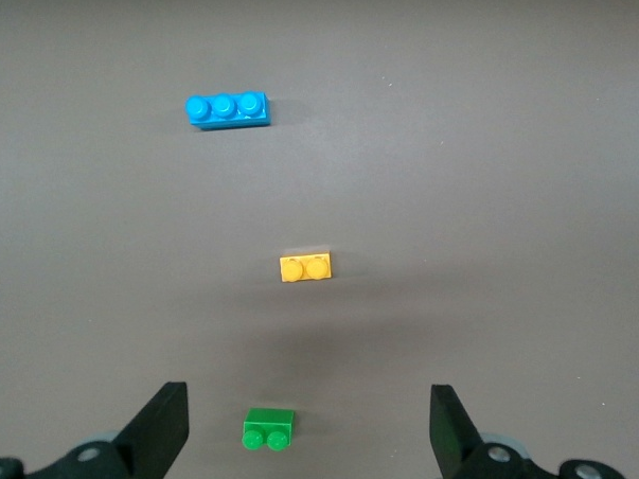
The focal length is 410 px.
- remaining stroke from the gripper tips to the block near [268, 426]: 35.3 centimeters
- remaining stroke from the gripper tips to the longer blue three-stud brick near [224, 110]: 34.0 centimeters
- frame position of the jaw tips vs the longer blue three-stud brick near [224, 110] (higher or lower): Lower
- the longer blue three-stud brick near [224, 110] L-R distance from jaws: Left: 12.5 centimeters
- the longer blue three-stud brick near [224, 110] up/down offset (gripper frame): Up: 18.4 centimeters
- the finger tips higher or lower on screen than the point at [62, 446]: Higher
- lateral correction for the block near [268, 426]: Left
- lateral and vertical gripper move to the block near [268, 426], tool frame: Left: 8.0 centimeters / down: 21.7 centimeters
